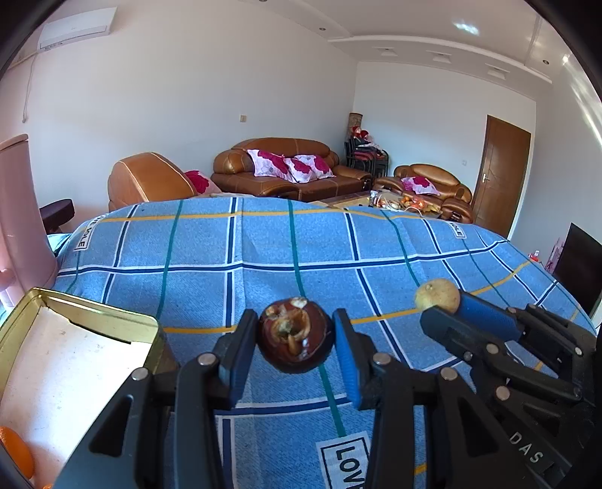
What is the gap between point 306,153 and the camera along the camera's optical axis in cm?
294.0

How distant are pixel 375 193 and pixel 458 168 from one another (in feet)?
8.759

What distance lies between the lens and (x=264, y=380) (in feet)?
0.516

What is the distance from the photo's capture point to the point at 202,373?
0.068m

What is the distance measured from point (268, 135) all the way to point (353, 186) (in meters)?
1.332

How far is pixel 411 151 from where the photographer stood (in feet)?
11.106

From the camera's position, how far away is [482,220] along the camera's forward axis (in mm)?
2990

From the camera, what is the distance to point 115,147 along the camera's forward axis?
58.61 inches

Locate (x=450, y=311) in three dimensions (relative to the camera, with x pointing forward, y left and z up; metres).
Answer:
(0.110, -0.092, -0.032)

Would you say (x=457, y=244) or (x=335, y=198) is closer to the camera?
(x=457, y=244)

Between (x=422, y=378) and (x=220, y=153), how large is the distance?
2.795 m

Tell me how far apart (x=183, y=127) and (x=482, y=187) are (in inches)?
175.97

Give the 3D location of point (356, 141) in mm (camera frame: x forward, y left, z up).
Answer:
(3523, -1077, 2002)

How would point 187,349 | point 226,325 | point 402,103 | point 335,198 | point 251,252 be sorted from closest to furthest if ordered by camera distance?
point 187,349
point 226,325
point 251,252
point 335,198
point 402,103

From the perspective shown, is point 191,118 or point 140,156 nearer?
point 140,156

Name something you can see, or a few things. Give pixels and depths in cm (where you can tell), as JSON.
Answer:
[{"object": "dark brown round fruit", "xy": [295, 340], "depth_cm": 10.1}, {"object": "door", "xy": [500, 177]}, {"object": "gold-rimmed tray", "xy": [90, 314]}, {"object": "orange", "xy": [15, 451]}, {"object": "blue checked tablecloth", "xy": [263, 245], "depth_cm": 27.6}]

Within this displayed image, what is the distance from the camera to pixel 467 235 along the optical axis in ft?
1.136

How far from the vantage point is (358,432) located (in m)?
0.122
